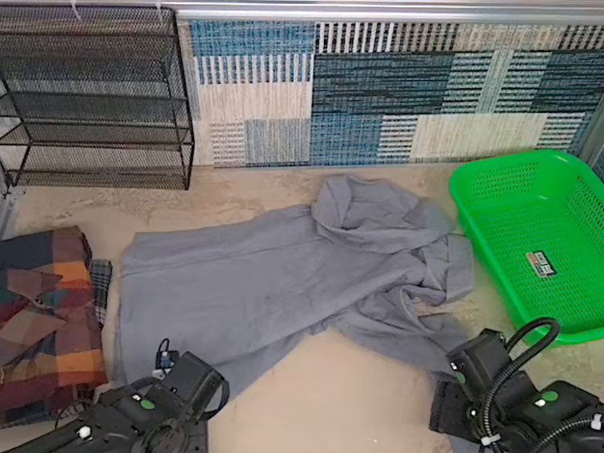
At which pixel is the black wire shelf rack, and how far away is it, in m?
(62, 98), 1.132 m
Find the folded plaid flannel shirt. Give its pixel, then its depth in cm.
(29, 309), 91.7 cm
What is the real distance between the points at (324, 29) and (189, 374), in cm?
64.0
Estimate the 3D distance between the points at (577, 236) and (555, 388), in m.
0.561
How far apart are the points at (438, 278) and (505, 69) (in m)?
0.418
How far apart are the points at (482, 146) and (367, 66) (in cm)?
32.4
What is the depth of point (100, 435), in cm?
57.0
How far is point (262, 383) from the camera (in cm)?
95.2
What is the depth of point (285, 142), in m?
1.221
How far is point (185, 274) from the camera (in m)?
1.075
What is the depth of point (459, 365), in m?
0.705
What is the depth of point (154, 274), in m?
1.075
